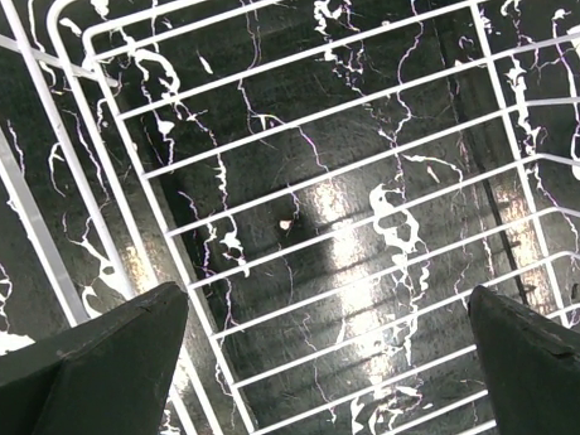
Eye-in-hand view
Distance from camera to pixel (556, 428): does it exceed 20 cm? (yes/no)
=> no
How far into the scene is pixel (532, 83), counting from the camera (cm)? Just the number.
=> 28.4
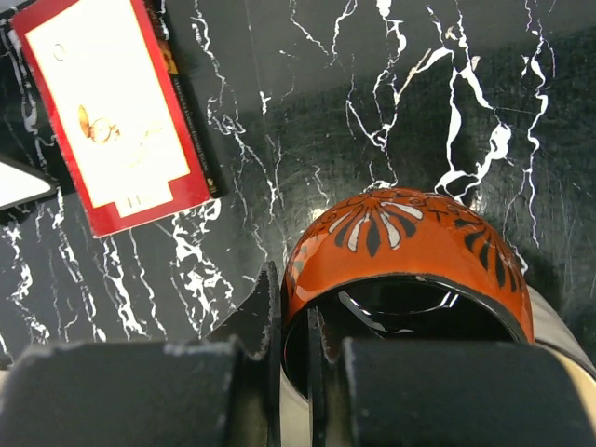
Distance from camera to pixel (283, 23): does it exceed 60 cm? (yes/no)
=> no
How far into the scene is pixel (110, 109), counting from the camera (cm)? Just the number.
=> 29.9
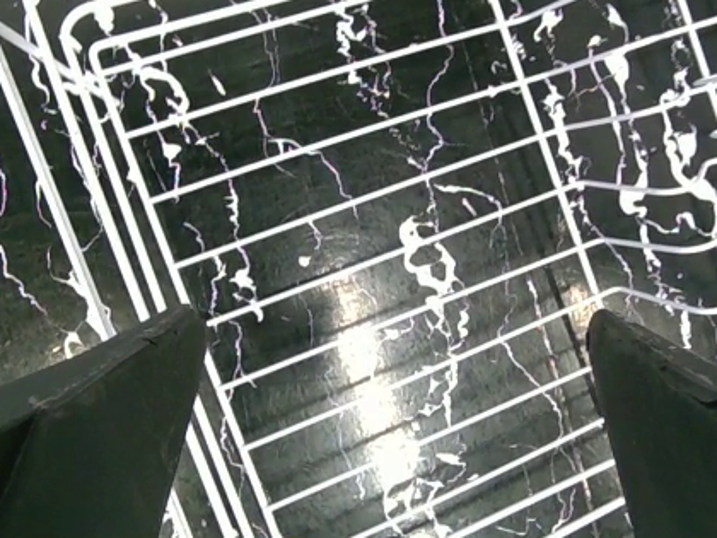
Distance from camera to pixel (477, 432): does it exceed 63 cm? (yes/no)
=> no
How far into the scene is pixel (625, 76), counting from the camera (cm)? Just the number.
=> 36.7
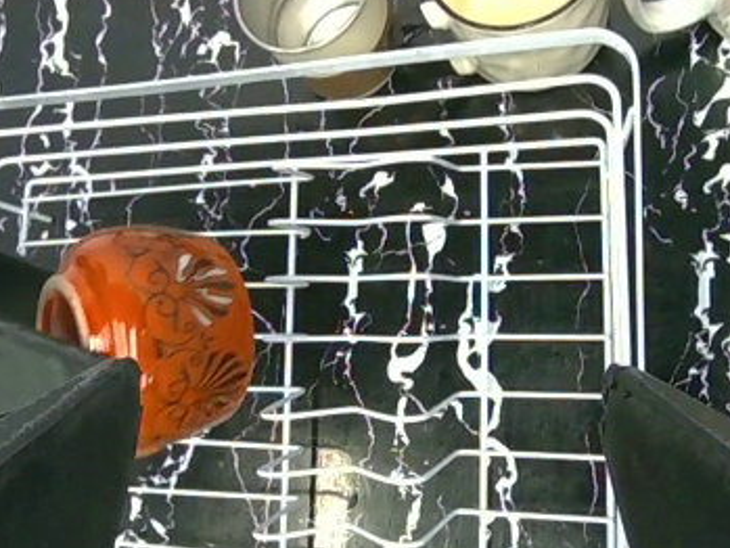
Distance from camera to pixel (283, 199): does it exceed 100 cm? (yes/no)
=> no
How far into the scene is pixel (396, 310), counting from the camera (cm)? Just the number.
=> 46.6
